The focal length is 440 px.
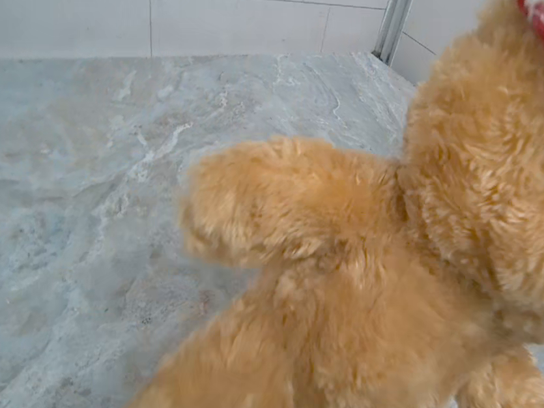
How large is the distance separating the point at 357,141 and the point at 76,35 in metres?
0.377

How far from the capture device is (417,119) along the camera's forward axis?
0.433 feet

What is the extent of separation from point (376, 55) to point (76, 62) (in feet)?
1.839

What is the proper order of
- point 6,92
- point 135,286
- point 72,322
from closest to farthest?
point 72,322, point 135,286, point 6,92

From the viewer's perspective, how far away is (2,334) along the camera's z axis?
32.7 centimetres

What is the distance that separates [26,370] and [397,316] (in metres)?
0.270

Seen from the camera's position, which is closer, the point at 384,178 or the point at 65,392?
the point at 384,178

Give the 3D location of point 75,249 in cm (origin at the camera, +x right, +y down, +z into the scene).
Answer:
(-14.9, 3.5, 38.8)

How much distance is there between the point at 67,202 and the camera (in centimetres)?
42.6

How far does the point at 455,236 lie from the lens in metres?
0.118

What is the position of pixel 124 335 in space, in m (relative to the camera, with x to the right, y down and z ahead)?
(-0.099, 0.088, 0.335)

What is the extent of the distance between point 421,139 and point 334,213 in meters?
0.035

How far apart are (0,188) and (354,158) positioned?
0.375 meters

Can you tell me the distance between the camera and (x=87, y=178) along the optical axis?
1.488 feet

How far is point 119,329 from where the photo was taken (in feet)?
1.115

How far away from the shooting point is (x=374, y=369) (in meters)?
0.127

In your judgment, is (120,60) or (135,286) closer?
(135,286)

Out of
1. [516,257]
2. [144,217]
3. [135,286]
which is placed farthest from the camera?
[144,217]

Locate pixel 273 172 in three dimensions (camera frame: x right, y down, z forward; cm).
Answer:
(0.2, -0.9, 13.9)

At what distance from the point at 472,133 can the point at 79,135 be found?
1.499 feet

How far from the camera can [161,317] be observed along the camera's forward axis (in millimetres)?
351

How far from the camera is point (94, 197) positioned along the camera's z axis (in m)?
0.436

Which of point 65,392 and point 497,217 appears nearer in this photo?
point 497,217
